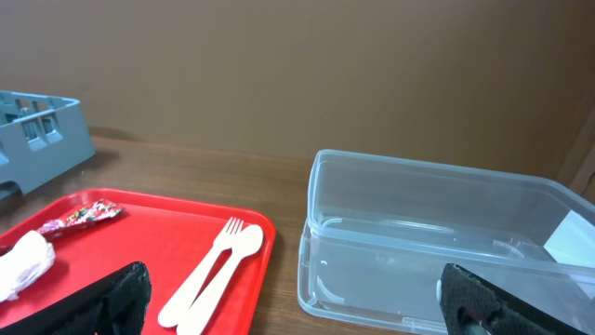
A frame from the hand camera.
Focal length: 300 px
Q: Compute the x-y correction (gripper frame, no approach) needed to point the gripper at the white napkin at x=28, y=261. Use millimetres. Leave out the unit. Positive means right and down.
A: (-254, 128)
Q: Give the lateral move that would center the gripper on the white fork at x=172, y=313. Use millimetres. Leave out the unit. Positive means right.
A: -110
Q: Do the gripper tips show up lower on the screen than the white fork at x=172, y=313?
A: no
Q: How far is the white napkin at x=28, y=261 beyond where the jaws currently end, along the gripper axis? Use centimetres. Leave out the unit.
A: 15
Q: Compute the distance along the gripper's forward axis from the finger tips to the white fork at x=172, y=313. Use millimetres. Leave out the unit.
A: 116
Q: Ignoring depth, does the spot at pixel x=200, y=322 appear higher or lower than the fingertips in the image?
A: lower
